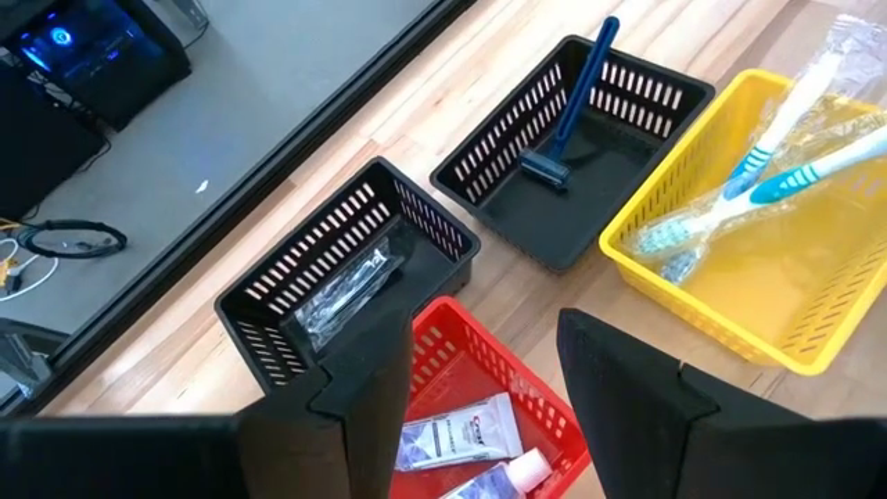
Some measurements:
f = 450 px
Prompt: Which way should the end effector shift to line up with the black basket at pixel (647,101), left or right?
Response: That's right.

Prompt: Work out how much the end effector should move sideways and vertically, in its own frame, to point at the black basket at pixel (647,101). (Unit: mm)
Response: In the gripper's own frame, pointing the fingers straight at the black basket at pixel (647,101) calls for a shift of 130 mm to the right and 49 mm up.

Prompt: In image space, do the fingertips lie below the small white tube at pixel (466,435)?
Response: No.

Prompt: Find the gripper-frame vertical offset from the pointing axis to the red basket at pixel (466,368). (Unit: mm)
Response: The gripper's vertical error to the red basket at pixel (466,368), expressed in its own frame, is 113 mm down.

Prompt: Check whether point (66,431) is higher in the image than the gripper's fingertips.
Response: No.

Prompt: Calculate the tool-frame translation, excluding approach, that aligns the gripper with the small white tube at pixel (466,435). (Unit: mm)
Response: It's 1 mm to the right and 134 mm down in the gripper's frame.

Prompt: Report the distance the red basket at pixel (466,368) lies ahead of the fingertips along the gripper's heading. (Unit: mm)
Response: 152 mm in the pointing direction.

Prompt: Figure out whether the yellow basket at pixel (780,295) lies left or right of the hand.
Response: Right, judging by the image.

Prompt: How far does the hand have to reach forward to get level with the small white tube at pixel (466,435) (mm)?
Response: Looks like 114 mm.

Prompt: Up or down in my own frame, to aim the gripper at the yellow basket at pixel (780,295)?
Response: For pointing at the yellow basket at pixel (780,295), the required vertical shift in the gripper's own frame is down.

